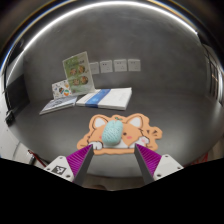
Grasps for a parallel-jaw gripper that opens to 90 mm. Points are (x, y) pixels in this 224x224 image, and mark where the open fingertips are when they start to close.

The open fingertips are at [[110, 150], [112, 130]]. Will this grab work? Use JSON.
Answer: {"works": false, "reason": "finger_hits_object"}

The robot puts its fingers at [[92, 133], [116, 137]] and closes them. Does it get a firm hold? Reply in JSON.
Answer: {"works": false, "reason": "finger_hits_object"}

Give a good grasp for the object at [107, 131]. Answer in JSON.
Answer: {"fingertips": [[98, 137], [125, 141]]}

